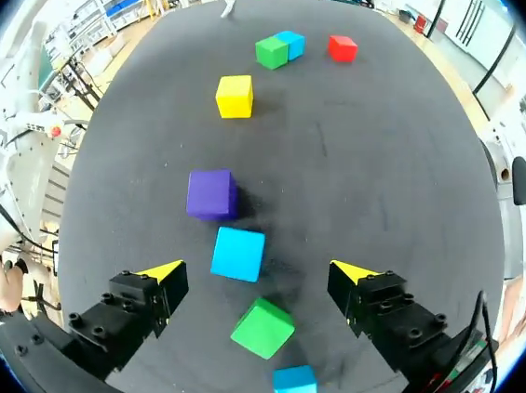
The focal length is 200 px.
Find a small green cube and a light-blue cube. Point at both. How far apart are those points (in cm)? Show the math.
Small green cube: at (263, 327), depth ≈ 10.1 cm
Light-blue cube: at (238, 254), depth ≈ 11.6 cm
Gap in the image plane ≈ 4.8 cm
Depth gap = 11.6 - 10.1 = 1.5 cm
Total distance = sqrt(gap in the image plane^2 + depth gap^2) = sqrt(4.8^2 + 1.5^2) = 5.0 cm
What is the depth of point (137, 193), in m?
0.16
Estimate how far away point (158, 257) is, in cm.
14.5
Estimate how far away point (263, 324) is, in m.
0.10
